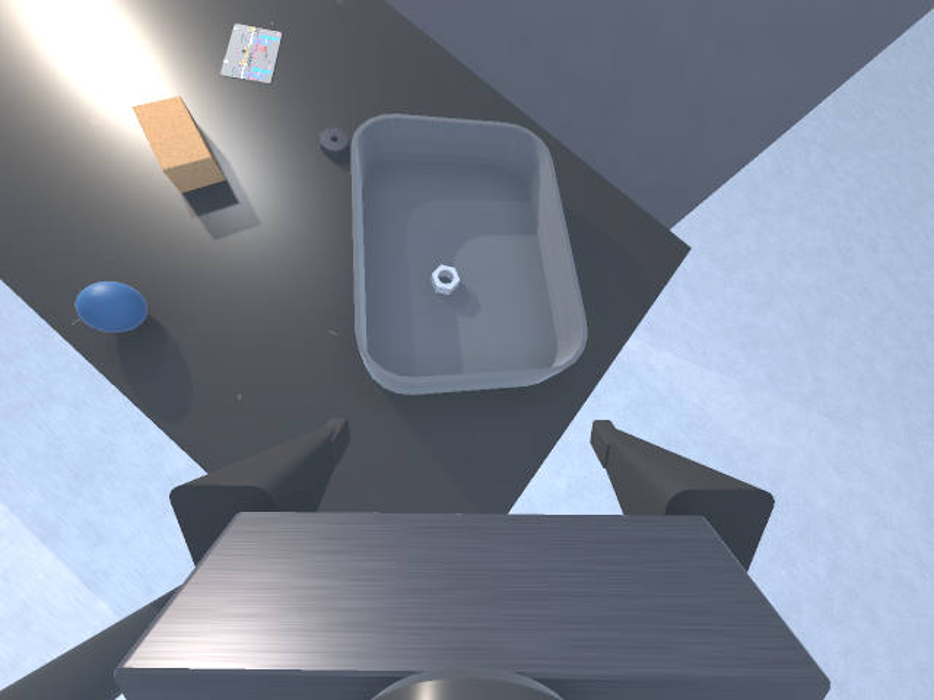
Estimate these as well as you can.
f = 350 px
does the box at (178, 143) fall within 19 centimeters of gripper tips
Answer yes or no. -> no
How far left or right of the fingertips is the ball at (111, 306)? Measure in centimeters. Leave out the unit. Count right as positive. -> -28.6
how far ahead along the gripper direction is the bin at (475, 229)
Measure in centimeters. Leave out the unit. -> 29.4
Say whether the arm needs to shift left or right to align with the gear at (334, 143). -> left
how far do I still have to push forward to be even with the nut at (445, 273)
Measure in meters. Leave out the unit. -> 0.246
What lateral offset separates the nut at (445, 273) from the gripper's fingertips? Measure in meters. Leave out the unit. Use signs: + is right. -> -0.026
